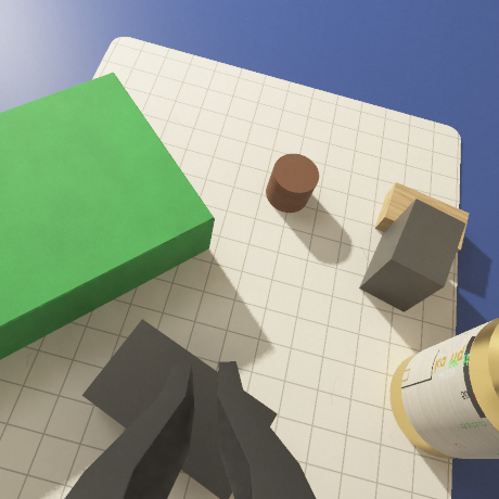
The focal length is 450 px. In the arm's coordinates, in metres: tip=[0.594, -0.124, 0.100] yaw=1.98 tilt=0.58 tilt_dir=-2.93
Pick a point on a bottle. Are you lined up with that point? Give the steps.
Bottle: pixel (494, 389)
Spot straight below the gripper: (199, 401)
Error right in the image ≈ 0.112 m
Error up in the image ≈ -0.003 m
Image right, in the arm's axes = (cos(yaw), sin(yaw)) = (cos(1.98), sin(1.98)) = (-0.398, 0.917)
Image up, in the arm's axes = (-sin(yaw), cos(yaw)) = (-0.917, -0.398)
Move = error right * image right + error up * image up = 0.112 * (-0.398, 0.917) + (-0.003) * (-0.917, -0.398) = (-0.042, 0.104) m
Target = tip + move = (0.594, -0.124) + (-0.042, 0.104) = (0.552, -0.020) m
Distance to move = sqrt((-0.042)^2 + 0.104^2) = 0.112 m
Lined up (within 0.02 m)? 0.112 >= 0.02, so no
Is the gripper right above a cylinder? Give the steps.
Cylinder: pixel (292, 182)
Spot straight below the gripper: (199, 401)
Error right in the image ≈ 0.059 m
Error up in the image ≈ 0.131 m
Image right, in the arm's axes = (cos(yaw), sin(yaw)) = (cos(1.98), sin(1.98)) = (-0.398, 0.917)
Image up, in the arm's axes = (-sin(yaw), cos(yaw)) = (-0.917, -0.398)
Move = error right * image right + error up * image up = 0.059 * (-0.398, 0.917) + 0.131 * (-0.917, -0.398) = (-0.144, 0.002) m
Target = tip + move = (0.594, -0.124) + (-0.144, 0.002) = (0.450, -0.122) m
Distance to move = sqrt((-0.144)^2 + 0.002^2) = 0.144 m
Lined up (within 0.02 m)? 0.144 >= 0.02, so no
